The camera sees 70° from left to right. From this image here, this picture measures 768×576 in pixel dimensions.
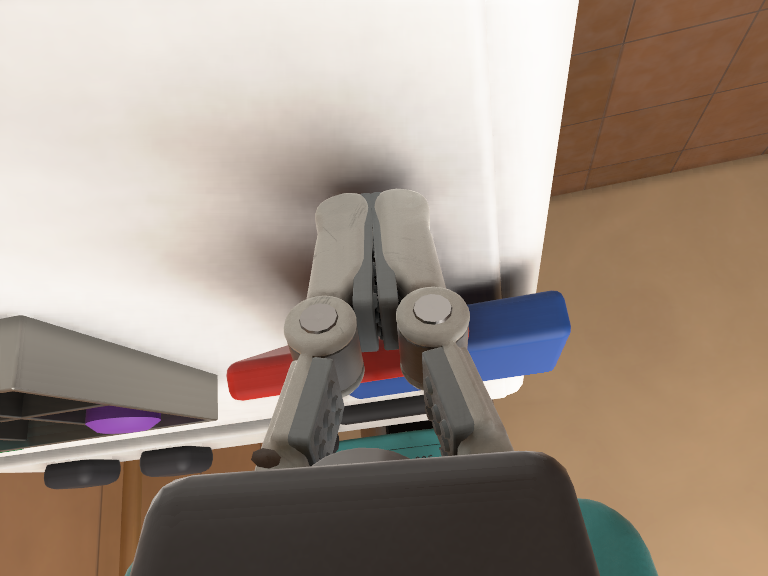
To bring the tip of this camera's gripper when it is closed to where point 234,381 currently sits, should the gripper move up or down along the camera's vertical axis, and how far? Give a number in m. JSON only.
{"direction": "down", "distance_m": 0.032}

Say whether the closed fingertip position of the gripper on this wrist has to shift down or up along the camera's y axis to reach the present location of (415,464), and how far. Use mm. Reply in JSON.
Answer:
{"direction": "down", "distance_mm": 22}

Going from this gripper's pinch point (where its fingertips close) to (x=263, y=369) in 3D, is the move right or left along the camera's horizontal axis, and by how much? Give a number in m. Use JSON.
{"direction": "left", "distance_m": 0.028}

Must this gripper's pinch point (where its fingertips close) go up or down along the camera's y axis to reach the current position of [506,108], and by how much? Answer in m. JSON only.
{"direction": "up", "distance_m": 0.028}

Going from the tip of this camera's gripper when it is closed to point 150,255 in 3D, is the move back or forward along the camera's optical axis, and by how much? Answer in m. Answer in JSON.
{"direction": "forward", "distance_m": 0.031}

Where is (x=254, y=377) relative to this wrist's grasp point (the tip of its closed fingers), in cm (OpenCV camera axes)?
(-3.0, 3.1, 1.5)

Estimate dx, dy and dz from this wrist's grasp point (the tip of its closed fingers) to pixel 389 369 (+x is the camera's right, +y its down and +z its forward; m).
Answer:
(0.003, 0.028, 0.009)

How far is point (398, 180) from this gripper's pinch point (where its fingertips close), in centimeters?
1.9

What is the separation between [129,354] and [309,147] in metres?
0.164

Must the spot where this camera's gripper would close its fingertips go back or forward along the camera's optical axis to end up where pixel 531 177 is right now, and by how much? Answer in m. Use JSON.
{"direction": "forward", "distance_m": 0.023}

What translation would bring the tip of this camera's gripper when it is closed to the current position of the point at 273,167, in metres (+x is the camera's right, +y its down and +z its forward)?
(-0.022, -0.017, -0.003)

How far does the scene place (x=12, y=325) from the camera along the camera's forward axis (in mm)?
182

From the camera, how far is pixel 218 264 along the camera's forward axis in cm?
16.1

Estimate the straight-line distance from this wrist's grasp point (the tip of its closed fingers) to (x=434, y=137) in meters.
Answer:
0.027

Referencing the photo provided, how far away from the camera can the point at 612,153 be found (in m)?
1.782

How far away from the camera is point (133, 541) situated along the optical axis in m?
0.818

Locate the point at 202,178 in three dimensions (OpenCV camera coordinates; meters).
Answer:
(-0.039, -0.024, 0.117)

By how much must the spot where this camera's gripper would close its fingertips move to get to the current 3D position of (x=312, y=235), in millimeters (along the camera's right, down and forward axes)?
(-18, -6, 30)

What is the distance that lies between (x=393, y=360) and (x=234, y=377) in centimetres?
4.0
